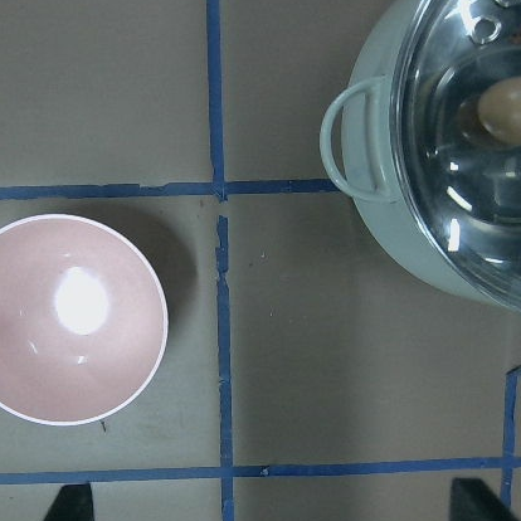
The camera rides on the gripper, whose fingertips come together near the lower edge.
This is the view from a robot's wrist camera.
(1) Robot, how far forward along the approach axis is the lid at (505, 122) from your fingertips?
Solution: 163 mm.
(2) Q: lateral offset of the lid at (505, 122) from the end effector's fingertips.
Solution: Right 138 mm.
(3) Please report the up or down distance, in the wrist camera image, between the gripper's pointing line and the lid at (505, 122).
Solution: Up 129 mm.
